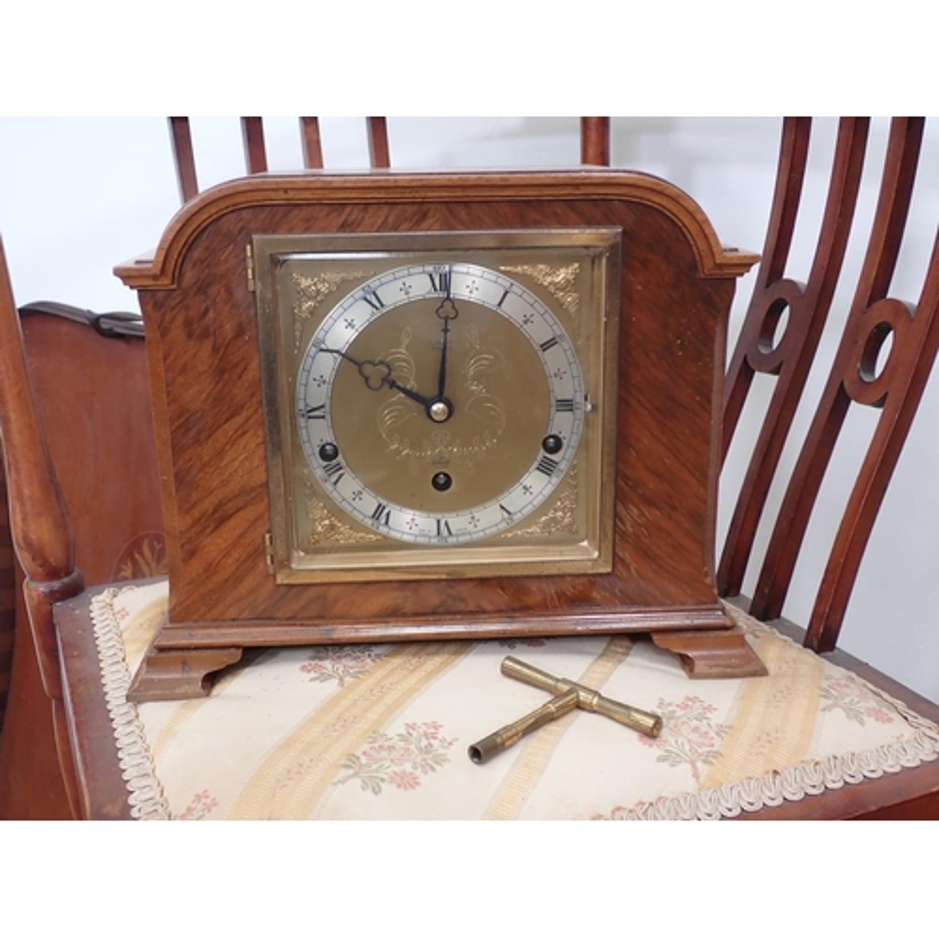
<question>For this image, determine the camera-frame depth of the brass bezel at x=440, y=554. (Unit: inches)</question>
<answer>About 29 in.</answer>
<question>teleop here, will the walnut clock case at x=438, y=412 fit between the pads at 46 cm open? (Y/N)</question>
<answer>Y.</answer>
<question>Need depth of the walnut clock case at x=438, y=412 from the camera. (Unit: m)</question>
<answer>About 0.71 m.</answer>
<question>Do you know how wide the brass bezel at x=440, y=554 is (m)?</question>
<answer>About 0.17 m.</answer>
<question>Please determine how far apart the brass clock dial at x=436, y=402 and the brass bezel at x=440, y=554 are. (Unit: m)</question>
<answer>About 0.08 m.</answer>
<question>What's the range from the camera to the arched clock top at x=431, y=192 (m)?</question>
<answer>About 0.68 m.</answer>
